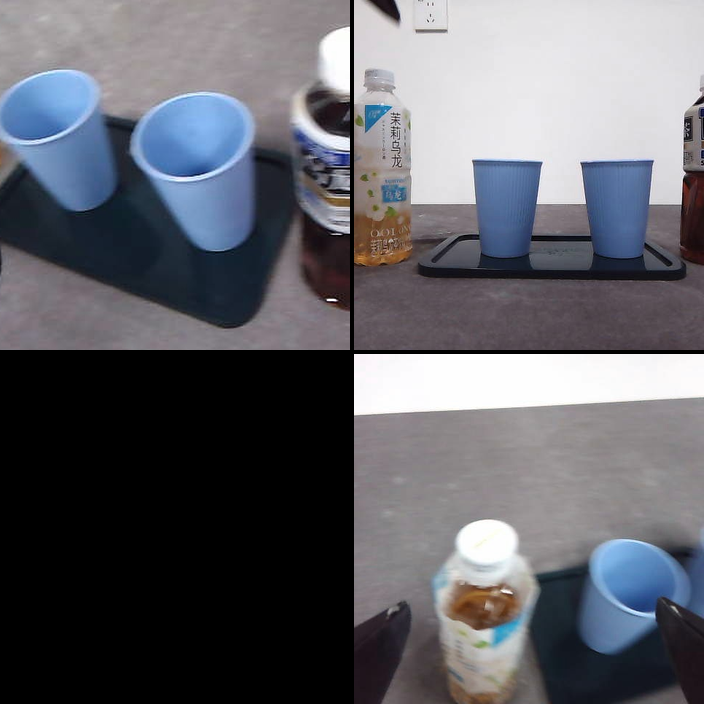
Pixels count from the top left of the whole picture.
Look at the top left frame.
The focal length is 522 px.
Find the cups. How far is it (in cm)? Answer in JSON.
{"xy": [55, 139], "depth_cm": 38.2}
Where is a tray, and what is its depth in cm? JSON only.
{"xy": [147, 254], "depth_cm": 42.3}
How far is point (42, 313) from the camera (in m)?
0.409
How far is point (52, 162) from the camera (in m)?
0.402
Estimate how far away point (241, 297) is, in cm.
38.4
